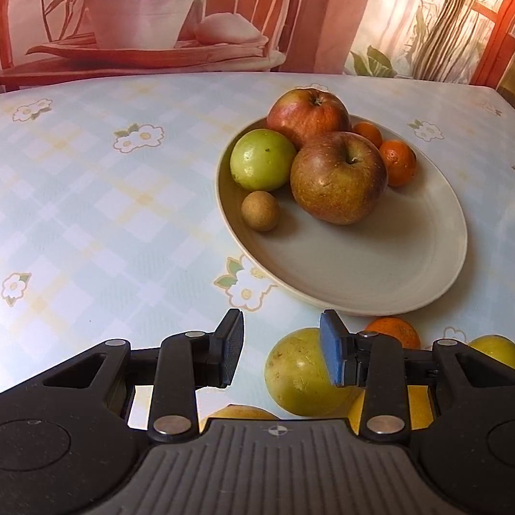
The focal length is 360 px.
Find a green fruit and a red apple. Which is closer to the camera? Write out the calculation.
Green fruit: at (262, 154), depth ≈ 24.1 cm
Red apple: at (338, 172), depth ≈ 22.0 cm
Depths: 22.0 < 24.1
Answer: red apple
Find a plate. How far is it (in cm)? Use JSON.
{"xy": [395, 262], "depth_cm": 25.8}
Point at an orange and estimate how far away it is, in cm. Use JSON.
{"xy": [397, 154], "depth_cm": 28.3}
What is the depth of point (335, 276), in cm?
24.2
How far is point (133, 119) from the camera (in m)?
0.307
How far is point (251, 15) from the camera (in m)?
0.434
